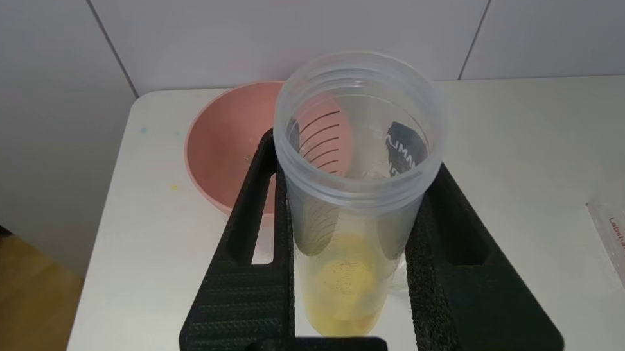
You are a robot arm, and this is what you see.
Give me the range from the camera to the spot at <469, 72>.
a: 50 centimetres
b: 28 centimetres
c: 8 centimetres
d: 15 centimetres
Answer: a
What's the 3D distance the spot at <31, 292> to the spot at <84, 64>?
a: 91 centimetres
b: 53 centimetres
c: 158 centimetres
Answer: a
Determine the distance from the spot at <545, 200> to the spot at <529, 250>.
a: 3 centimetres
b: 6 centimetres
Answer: b
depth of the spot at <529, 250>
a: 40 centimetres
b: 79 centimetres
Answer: a
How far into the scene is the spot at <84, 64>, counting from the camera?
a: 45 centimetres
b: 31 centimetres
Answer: a
